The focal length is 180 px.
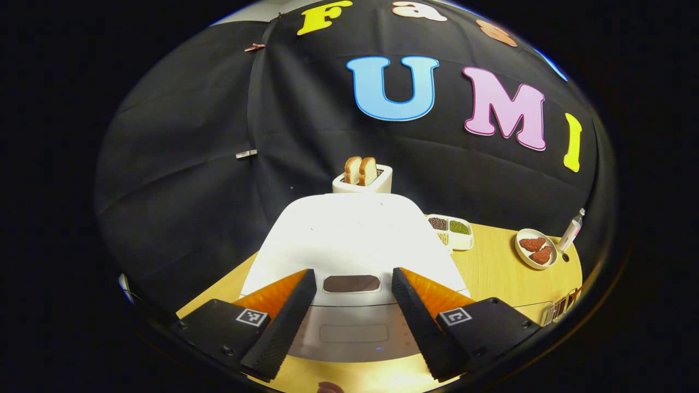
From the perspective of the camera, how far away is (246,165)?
72.5 cm

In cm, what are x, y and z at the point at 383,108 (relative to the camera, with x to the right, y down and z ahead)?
(11.6, -35.3, 51.8)

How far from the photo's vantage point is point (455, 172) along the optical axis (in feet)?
1.714

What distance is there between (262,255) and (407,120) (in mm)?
582

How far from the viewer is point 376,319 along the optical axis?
120 mm

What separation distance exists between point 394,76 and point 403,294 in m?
0.656

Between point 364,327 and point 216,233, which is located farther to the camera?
point 216,233

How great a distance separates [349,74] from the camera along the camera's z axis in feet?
1.591

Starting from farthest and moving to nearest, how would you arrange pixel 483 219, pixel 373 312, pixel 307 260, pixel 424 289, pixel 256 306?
pixel 483 219
pixel 307 260
pixel 373 312
pixel 424 289
pixel 256 306

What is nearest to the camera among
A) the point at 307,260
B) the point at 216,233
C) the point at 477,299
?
the point at 307,260

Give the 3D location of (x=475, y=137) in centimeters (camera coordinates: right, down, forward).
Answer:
(41.6, -23.4, 43.5)

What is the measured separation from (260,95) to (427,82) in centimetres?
72.0

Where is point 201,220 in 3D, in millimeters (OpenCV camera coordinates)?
(-661, 106, 566)

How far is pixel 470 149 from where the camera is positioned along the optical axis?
46.3 centimetres

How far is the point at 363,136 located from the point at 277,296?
61.0 centimetres

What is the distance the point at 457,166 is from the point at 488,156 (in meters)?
0.131

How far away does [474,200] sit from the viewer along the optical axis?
1.744 feet

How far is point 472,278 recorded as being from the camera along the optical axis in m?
0.288

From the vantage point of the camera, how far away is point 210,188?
1.927 ft

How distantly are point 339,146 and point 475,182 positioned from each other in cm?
53.7

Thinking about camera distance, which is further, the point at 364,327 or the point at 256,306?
the point at 364,327

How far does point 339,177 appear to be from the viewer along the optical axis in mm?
454

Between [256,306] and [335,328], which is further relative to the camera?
[335,328]
